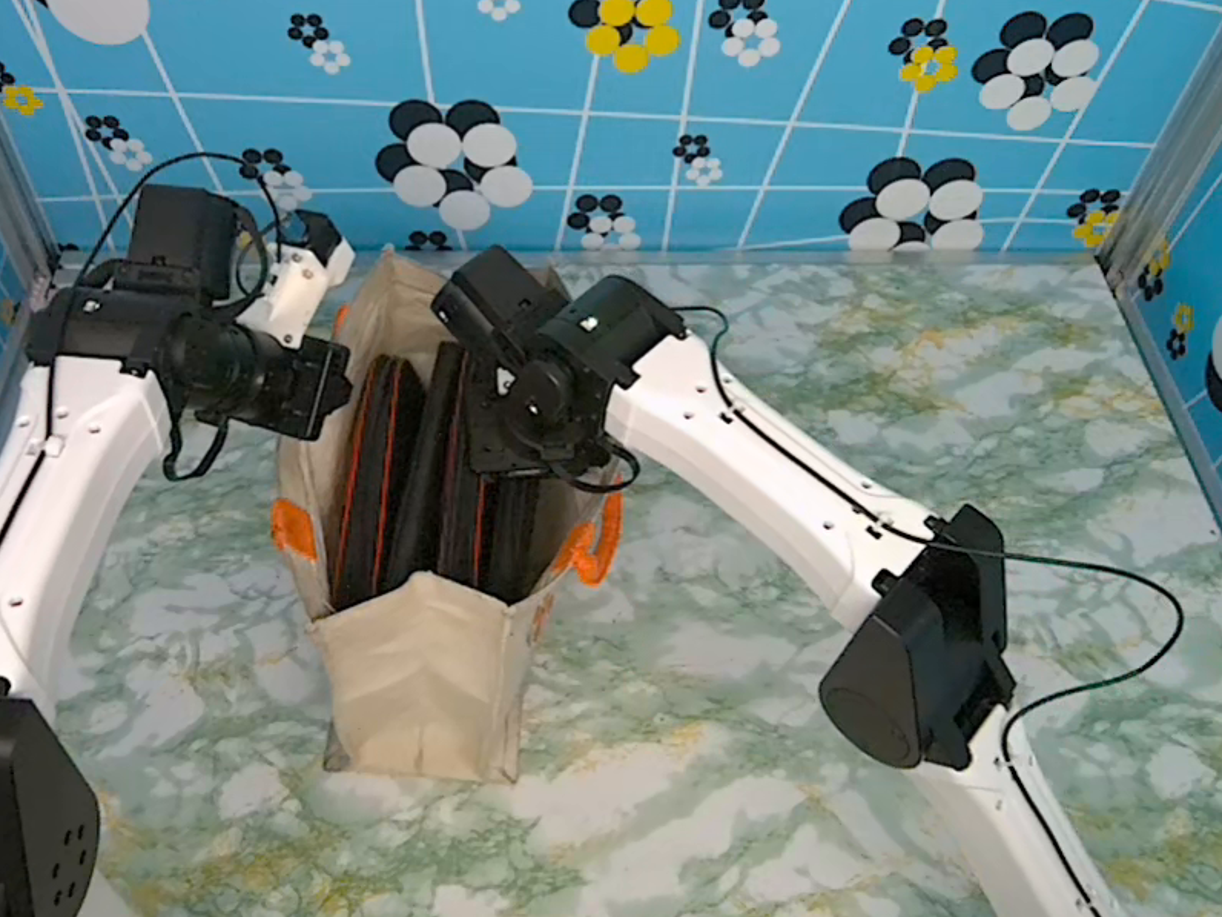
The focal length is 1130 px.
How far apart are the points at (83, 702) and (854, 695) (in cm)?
62.9
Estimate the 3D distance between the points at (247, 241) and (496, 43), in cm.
46.9
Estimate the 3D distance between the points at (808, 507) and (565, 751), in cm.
40.4
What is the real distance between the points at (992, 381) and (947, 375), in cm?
4.3
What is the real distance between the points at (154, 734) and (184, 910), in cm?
13.8
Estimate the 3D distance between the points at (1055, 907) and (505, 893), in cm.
37.6
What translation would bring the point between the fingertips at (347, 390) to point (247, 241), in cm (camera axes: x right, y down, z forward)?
-3.9, -9.5, -15.1
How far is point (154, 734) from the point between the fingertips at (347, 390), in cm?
32.8
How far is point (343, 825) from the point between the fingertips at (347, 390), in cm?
33.0
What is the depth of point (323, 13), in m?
1.054
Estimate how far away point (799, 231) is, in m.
1.239
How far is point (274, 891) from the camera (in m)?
0.827
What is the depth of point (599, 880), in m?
0.830
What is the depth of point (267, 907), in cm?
82.1
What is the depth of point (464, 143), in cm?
116.4
